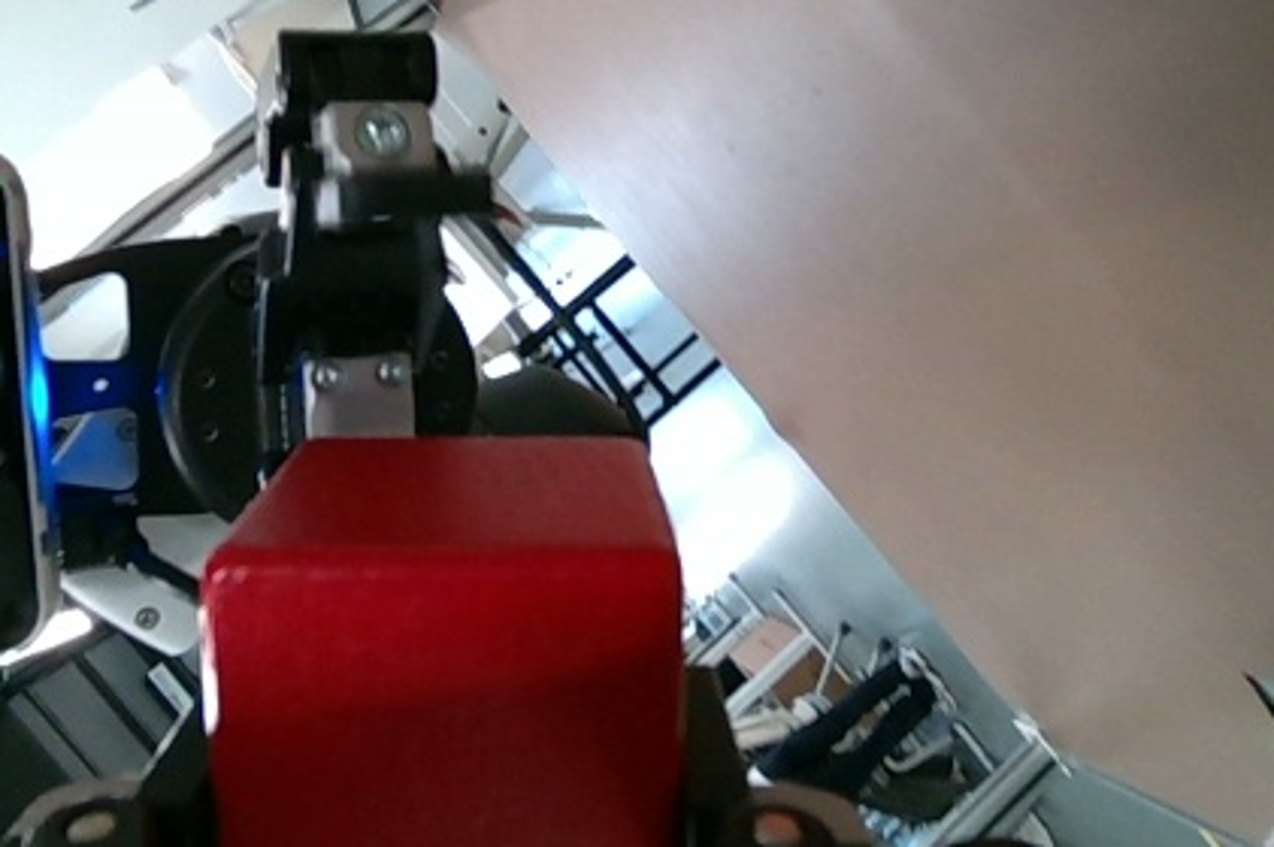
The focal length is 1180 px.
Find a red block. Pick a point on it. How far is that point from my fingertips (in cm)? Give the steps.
Where the fingertips would meet: pixel (475, 727), depth ≈ 16.4 cm
Red block: pixel (440, 615), depth ≈ 12.2 cm
Forward = object depth - fingertip depth = 12.2 - 16.4 = -4.2 cm
Right of the fingertips ≈ -0.1 cm
Down from the fingertips ≈ -2.7 cm
Straight-line distance = sqrt(forward^2 + right^2 + down^2) = sqrt((-4.2)^2 + (-0.1)^2 + (-2.7)^2) = 5.0 cm
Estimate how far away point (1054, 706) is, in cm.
126.3
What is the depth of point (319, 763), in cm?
12.3
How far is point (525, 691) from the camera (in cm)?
12.3
